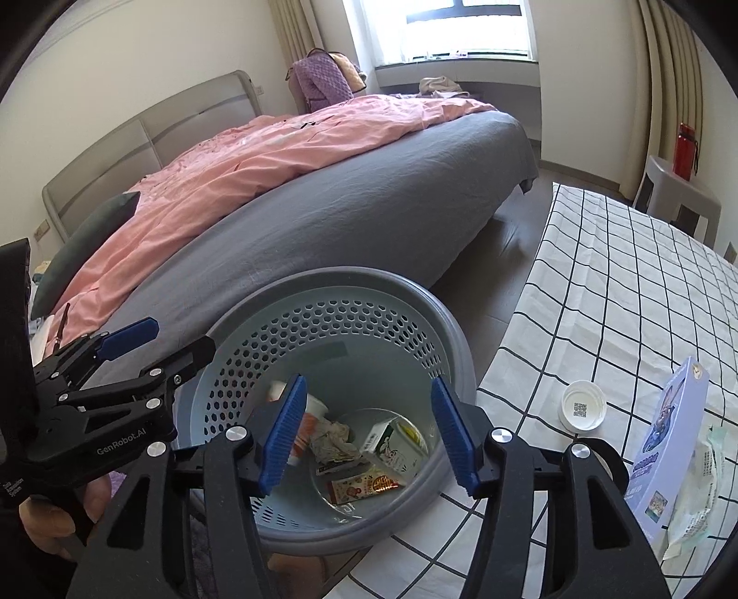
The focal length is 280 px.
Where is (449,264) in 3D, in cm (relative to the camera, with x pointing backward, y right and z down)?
(-64.7, 18.8, -10.6)

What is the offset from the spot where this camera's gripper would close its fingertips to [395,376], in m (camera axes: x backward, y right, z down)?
(-0.227, 0.032, 0.051)

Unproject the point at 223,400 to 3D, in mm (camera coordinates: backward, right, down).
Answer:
(-269, -159, 100)

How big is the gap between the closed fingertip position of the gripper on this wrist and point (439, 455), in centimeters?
6.1

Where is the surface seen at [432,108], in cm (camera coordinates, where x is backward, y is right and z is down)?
(-65.7, 18.2, -58.0)

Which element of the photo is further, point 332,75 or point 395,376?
point 332,75

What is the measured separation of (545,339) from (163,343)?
0.40 m

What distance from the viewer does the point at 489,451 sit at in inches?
2.77

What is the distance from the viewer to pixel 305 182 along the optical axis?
1.459 feet

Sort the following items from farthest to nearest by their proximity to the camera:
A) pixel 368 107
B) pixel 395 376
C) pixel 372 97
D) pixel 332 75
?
pixel 332 75, pixel 372 97, pixel 368 107, pixel 395 376

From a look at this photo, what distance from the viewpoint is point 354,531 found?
0.12 meters

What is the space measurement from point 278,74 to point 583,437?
2.97 meters

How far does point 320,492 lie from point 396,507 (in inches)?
11.83

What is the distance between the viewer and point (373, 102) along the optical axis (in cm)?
86.7

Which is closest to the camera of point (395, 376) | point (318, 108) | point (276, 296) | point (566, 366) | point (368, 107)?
point (566, 366)

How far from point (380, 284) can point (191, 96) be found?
2.35 meters

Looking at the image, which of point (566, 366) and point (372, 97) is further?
point (372, 97)

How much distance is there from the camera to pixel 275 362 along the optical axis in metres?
0.34

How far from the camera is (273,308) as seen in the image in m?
0.30

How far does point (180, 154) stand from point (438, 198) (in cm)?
202.1

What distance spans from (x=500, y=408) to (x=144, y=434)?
0.686ft

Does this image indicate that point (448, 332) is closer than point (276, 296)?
Yes

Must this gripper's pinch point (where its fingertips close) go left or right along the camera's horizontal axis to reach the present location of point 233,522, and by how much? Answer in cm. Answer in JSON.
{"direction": "left", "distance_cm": 3.0}

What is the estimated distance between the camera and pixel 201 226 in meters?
0.40

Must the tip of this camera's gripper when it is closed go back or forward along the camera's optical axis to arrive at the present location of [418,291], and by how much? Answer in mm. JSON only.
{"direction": "forward", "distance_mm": 111}

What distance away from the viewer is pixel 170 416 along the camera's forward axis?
96mm

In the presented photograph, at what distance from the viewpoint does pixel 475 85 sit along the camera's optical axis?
156.9 centimetres
